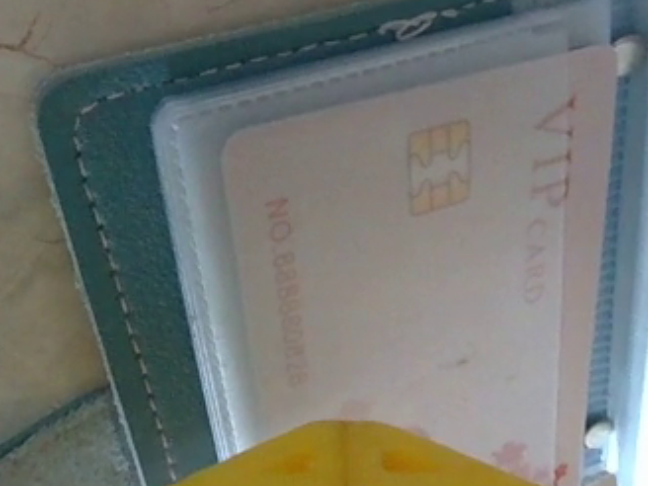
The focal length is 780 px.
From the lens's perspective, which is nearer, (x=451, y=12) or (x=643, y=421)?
(x=451, y=12)

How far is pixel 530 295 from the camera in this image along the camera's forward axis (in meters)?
0.111

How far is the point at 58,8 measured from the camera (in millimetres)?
77

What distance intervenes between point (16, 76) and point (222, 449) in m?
0.053

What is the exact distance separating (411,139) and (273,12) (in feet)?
0.072

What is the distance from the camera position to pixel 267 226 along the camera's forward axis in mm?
89

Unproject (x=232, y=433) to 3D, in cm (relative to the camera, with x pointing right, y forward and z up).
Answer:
(-1.2, 10.2, -2.4)

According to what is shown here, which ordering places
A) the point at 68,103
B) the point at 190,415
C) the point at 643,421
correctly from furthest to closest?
1. the point at 643,421
2. the point at 190,415
3. the point at 68,103

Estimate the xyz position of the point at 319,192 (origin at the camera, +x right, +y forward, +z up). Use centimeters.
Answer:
(-0.1, 8.9, 0.6)

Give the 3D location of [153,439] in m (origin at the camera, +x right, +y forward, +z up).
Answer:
(-0.021, 0.100, -0.024)

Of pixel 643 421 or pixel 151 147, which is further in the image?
pixel 643 421

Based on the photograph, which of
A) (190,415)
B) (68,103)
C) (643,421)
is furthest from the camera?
(643,421)

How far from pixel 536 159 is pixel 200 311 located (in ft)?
0.154

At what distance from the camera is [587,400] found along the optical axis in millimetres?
128

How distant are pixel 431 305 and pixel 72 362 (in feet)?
0.151

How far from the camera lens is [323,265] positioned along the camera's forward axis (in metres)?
0.094

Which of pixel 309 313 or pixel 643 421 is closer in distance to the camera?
pixel 309 313

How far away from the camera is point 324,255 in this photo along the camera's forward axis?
9.4 centimetres

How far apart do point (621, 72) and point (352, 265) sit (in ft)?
0.145

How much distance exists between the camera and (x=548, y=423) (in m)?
0.125

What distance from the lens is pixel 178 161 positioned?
3.23 inches

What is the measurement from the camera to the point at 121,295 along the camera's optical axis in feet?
0.294

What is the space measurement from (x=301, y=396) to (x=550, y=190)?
43mm
